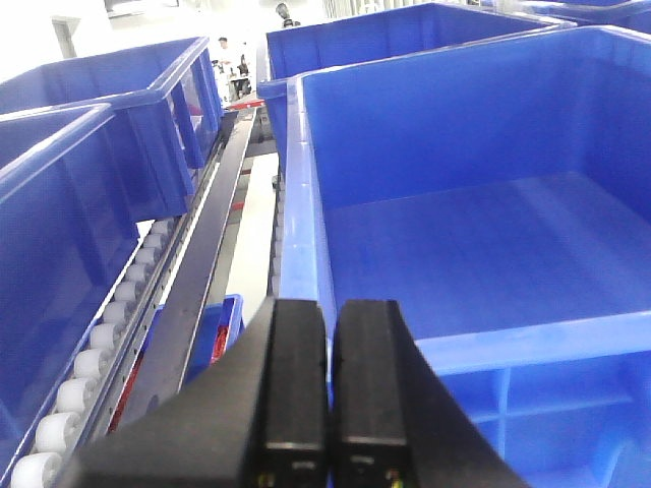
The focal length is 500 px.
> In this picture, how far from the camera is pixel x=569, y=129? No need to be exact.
550 mm.
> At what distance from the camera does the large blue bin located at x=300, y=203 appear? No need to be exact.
262 mm.
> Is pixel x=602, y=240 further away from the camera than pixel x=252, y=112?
No.
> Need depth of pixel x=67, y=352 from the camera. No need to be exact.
444 mm.
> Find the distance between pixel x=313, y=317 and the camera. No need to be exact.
108 mm.
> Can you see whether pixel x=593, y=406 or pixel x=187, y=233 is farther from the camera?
Pixel x=187, y=233.
